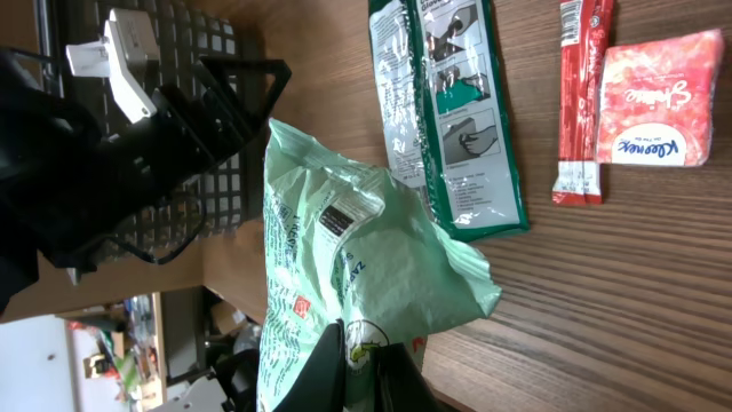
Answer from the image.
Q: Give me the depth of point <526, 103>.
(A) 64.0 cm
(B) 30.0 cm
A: B
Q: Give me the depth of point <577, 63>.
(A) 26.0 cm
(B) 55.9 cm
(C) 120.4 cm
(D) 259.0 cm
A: A
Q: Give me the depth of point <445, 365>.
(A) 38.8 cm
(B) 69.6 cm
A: A
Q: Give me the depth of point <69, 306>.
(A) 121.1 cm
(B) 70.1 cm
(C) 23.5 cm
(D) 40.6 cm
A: B
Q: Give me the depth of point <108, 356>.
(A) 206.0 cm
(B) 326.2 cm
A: A
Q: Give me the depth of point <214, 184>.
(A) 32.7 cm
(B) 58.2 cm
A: B
